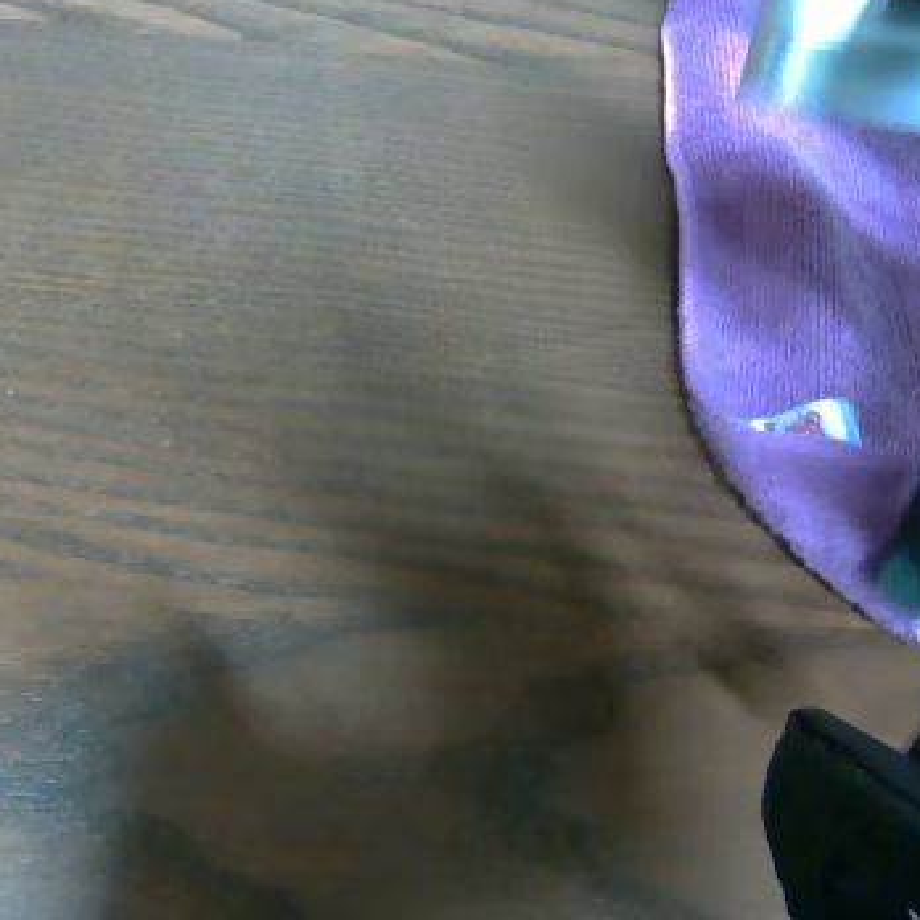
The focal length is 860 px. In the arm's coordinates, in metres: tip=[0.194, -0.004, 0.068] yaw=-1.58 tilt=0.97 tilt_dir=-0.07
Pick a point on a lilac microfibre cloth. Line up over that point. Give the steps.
Lilac microfibre cloth: at (863, 228)
Where the gripper would land: (323, 822)
Gap right in the picture ≈ 0.152 m
Gap up in the picture ≈ 0.159 m
Picture right, in the arm's axes = (cos(yaw), sin(yaw)) = (cos(-1.58), sin(-1.58)) = (-0.009, -1.000)
Picture up, in the arm's axes = (-sin(yaw), cos(yaw)) = (1.000, -0.009)
Move = gap right × picture right + gap up × picture up = 0.152 × (-0.009, -1.000) + 0.159 × (1.000, -0.009) = (0.158, -0.153) m
New position = tip + move = (0.194, -0.004) + (0.158, -0.153) = (0.352, -0.157) m
Length of the move = √(0.158² + (-0.153)²) = 0.220 m
Lined up to begin with (within 0.02 m)? 0.220 ≥ 0.02, so no
